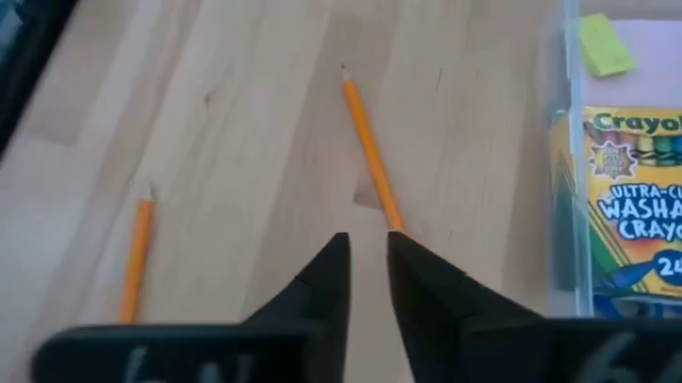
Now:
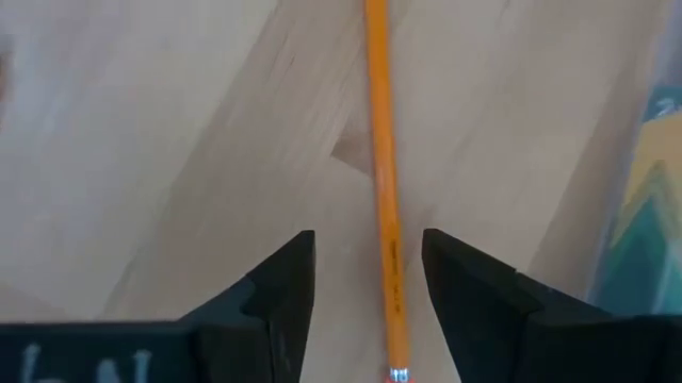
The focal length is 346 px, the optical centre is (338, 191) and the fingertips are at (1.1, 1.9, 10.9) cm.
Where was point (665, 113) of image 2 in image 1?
[562, 117]
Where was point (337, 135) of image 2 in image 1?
[354, 189]
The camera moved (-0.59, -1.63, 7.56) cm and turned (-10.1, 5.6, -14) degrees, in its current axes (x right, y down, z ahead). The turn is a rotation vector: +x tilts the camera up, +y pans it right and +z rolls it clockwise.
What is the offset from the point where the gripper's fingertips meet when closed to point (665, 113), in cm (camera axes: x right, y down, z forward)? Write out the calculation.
In image 1: (562, 117)
Lens distortion: small
With the camera's turn undone = (562, 117) rotated by (10.1, -5.6, 14) degrees = (542, 110)
Disparity in x = 542 - 665 = -123 px
Pixels from centre = 542 - 338 = 204 px
Depth = (focal length * move right - pixels from centre * move ahead) / disparity = (346 * (-0.59) - 204 * 7.56) / (-123) = (-204.14 - 1542.24) / (-123) = -1746.38 / (-123) = 14.2 cm
Right of the camera ≈ 13.6 cm
Down from the camera ≈ -3.2 cm
Offset = (right, down, depth) - fingertips = (13.6, -3.2, 14.2) - (1.1, 1.9, 10.9) = (12.5, -5.1, 3.3) cm
Between the fingers? no
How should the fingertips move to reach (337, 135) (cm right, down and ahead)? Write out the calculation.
In image 1: (354, 189)
Lens distortion: small
With the camera's turn undone = (354, 189) rotated by (10.1, -5.6, 14) degrees = (328, 128)
Disparity in x = 328 - 337 = -9 px, too small to triangulate
Estimated depth ≈ 13.8 cm
Right of the camera = (x - centre x) * depth / focal length = (337 - 338) * 13.8 / 346 = 0.0 cm
Down from the camera = (y - centre y) * depth / focal length = (135 - 191) * 13.8 / 346 = -2.2 cm
Offset = (right, down, depth) - fingertips = (0.0, -2.2, 13.8) - (1.1, 1.9, 10.9) = (-1.1, -4.1, 2.9) cm
Between the fingers? no
